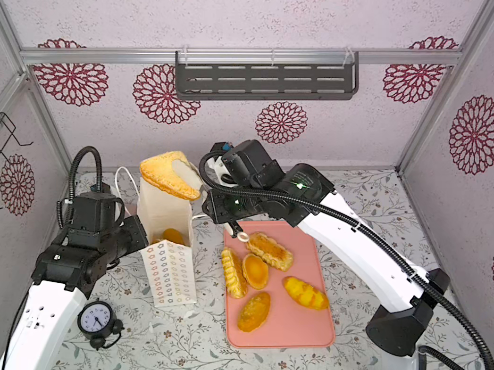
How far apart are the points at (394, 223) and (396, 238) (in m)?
0.06
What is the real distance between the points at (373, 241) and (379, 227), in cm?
66.3
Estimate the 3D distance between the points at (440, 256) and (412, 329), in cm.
74.4
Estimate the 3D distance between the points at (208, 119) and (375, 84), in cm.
51.6
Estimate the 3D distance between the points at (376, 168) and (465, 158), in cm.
30.6
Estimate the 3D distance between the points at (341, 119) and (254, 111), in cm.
28.8
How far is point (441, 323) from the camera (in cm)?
89.1
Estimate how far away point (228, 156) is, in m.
0.54
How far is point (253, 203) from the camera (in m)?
0.57
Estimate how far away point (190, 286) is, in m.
0.85
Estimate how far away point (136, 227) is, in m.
0.66
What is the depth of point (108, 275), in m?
0.98
